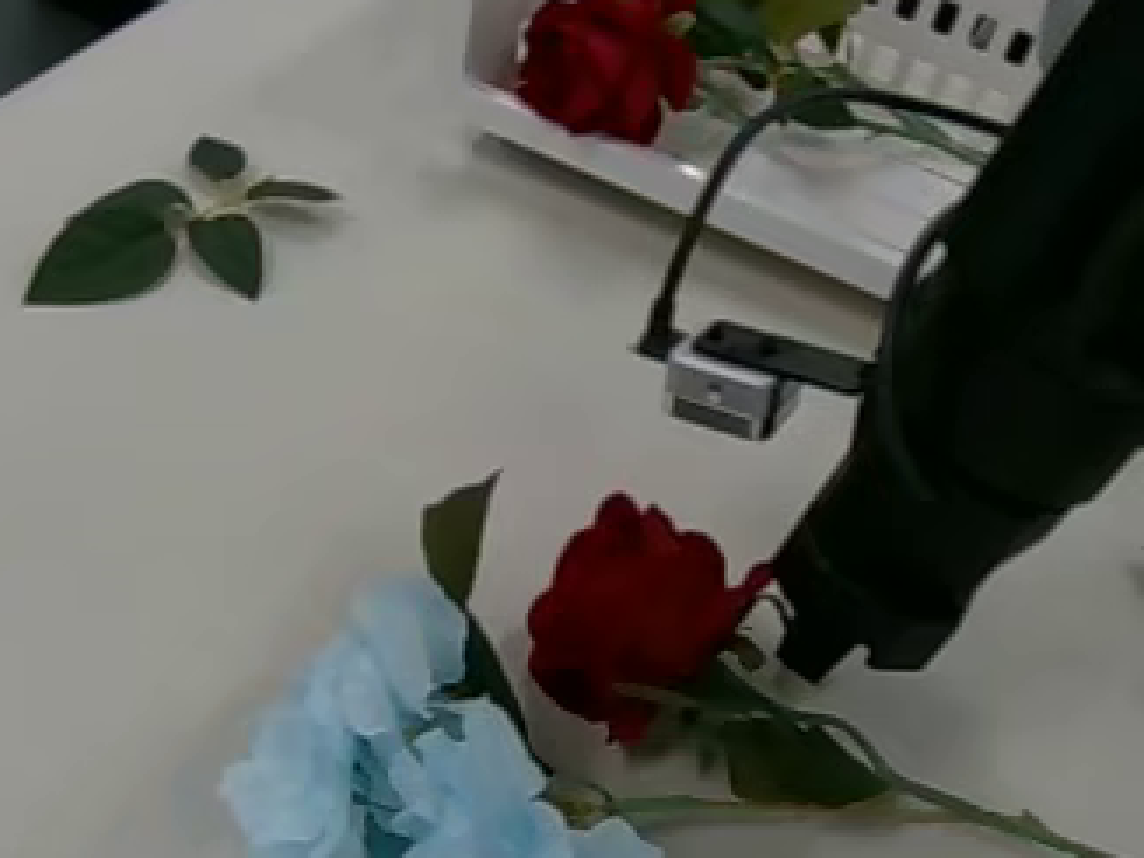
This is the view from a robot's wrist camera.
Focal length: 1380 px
[request] To slide the hydrangea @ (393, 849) toward the red rose @ (631, 593), which way should I push it, right or left, from the camera's view?
[reply] right
[request] Of the hydrangea and the red rose @ (631, 593), how many sit further left in the photo than the red rose @ (631, 593): one or none?
[reply] one
[request] Which is safer from a crop that removes the top part of the photo, the red rose @ (631, 593) or the hydrangea?
[reply] the hydrangea
[request] With image rows numbered from the top starting at zero, is the row number of the hydrangea smaller than that of the red rose @ (631, 593)?
[reply] no
